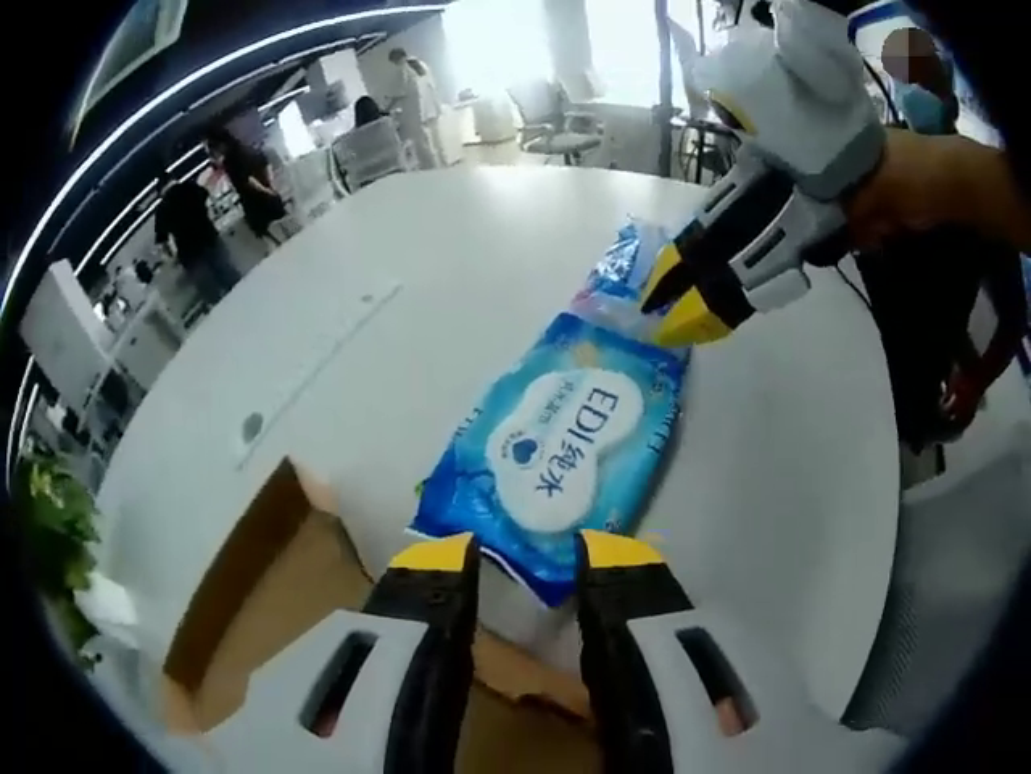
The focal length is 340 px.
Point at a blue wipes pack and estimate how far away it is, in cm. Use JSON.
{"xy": [554, 452], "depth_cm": 19.0}
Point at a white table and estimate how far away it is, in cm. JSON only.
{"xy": [774, 500], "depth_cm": 17.5}
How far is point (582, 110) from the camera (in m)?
1.61
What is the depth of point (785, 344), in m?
0.25
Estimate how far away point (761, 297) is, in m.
0.13
